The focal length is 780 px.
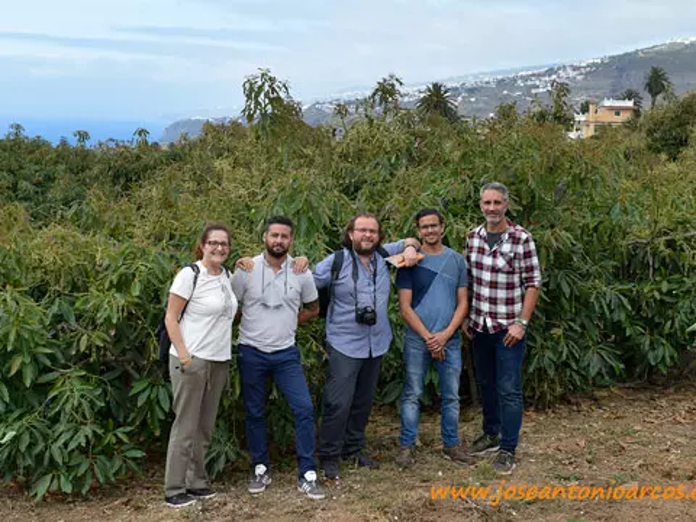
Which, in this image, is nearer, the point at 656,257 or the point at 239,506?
the point at 239,506

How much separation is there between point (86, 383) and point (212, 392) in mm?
780

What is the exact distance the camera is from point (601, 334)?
6.26 m

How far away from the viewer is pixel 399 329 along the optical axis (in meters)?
5.29

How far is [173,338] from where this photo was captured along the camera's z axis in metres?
3.92

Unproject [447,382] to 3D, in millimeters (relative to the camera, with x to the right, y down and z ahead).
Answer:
(598, 729, 4690)

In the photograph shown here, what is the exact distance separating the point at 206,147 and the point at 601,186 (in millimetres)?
10474

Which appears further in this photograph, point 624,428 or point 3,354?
point 624,428

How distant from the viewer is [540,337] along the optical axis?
5.73 meters

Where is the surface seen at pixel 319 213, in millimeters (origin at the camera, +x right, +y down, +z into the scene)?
(-190, -316, 5208)

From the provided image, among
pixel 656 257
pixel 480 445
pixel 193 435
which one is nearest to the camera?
pixel 193 435

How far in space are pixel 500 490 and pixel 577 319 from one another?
6.55ft

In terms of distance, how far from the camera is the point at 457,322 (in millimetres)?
4539

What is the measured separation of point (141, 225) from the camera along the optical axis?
5232 mm

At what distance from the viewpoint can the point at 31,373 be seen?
4.15m

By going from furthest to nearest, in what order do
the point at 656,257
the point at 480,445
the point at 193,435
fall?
the point at 656,257 > the point at 480,445 > the point at 193,435

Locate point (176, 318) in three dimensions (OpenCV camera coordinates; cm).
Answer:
(-87, 29, 393)

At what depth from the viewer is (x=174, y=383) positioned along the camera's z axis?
401 cm

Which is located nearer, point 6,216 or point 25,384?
point 25,384

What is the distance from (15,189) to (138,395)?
1790cm

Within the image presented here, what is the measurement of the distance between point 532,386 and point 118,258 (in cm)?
320

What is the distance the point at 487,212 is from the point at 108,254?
223cm

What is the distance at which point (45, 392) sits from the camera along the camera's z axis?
4.40 meters
